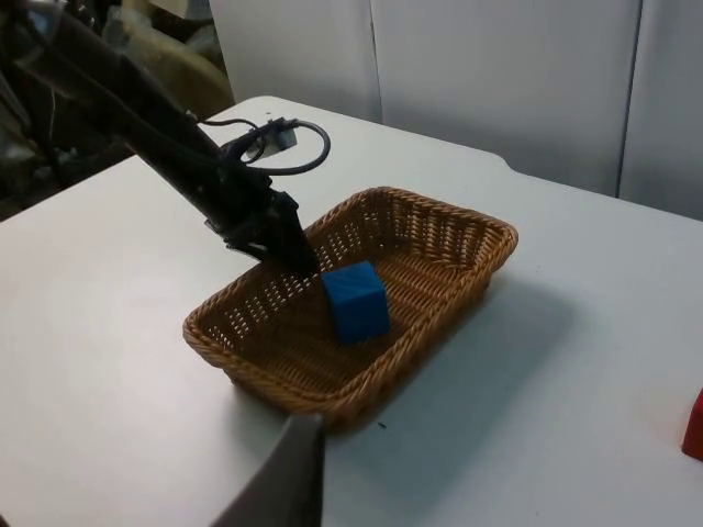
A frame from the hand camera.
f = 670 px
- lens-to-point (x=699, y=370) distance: 23 inches
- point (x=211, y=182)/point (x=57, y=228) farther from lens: point (x=57, y=228)
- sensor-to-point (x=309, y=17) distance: 44 inches
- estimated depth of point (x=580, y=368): 23 inches
